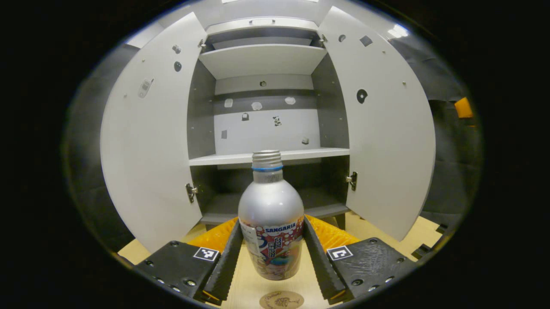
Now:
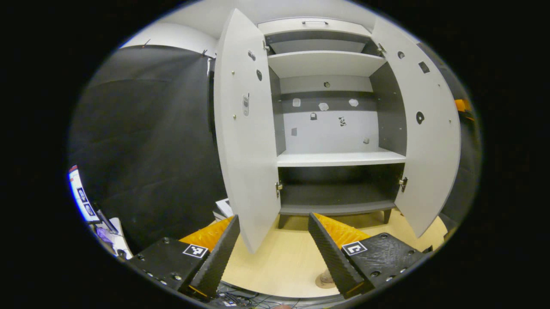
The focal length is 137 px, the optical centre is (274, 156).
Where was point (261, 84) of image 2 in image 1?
[177, 75]
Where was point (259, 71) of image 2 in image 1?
[180, 63]
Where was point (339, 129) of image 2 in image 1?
[274, 129]
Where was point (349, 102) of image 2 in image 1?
[286, 100]
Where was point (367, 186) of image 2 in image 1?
[310, 190]
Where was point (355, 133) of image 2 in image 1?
[293, 133]
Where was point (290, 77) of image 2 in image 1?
[226, 78]
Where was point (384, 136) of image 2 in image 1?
[325, 134]
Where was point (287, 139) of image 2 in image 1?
[216, 142]
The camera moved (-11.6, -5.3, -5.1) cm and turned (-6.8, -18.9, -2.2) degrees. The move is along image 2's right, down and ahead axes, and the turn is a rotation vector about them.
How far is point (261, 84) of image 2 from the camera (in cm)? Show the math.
In image 1: (177, 75)
Lens distortion: too large to triangulate
Depth ≈ 32.0 cm
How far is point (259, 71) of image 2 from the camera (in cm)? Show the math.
In image 1: (180, 63)
Lens distortion: too large to triangulate
Depth ≈ 31.3 cm
